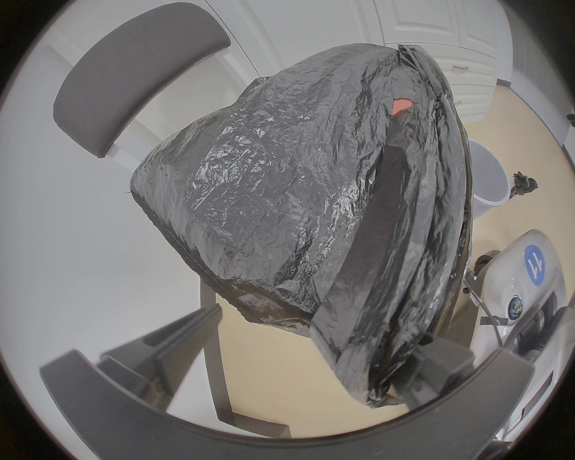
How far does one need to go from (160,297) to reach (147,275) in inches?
3.64

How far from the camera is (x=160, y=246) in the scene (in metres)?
0.52

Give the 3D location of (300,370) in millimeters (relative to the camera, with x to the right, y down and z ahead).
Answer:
(49, 492, 427)

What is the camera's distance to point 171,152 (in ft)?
0.50

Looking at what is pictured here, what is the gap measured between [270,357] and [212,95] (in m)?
0.91

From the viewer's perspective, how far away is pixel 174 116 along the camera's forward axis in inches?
14.00

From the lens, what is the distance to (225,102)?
14.43 inches

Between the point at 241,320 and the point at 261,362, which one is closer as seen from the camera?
the point at 261,362

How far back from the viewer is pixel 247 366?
1.631ft

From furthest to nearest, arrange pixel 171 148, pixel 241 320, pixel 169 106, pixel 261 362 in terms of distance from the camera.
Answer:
pixel 241 320 → pixel 261 362 → pixel 169 106 → pixel 171 148

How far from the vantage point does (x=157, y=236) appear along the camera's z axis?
51.4 centimetres

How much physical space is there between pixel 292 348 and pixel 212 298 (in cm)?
43.5

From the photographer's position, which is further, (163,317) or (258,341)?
(258,341)

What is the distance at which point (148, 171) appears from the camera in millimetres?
170

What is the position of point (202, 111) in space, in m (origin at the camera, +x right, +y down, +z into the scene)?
(-0.263, -0.372, 0.372)

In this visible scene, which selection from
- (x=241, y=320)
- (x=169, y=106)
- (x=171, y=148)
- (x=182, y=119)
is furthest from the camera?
(x=241, y=320)

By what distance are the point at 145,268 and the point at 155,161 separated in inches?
19.51

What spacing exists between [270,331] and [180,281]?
0.42 meters

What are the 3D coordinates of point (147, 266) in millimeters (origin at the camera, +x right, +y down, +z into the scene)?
(-517, 136, 445)

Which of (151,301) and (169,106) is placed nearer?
(169,106)

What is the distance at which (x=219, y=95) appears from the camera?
340mm

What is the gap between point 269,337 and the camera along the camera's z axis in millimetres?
519

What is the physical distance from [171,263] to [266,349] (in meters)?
0.52
